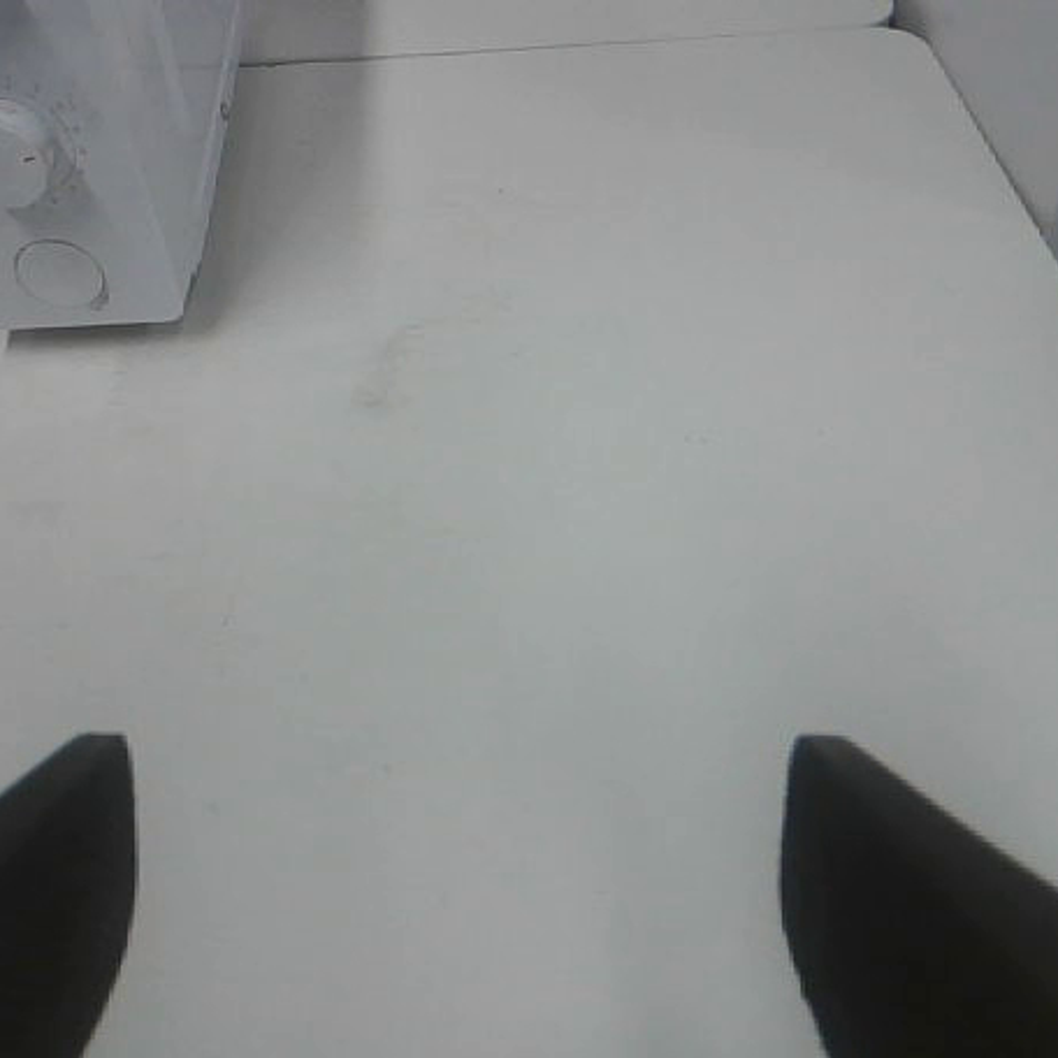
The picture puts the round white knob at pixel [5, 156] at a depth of 43.2 cm.
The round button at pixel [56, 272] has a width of 3.6 cm.
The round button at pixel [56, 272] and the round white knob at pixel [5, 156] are 6.9 cm apart.
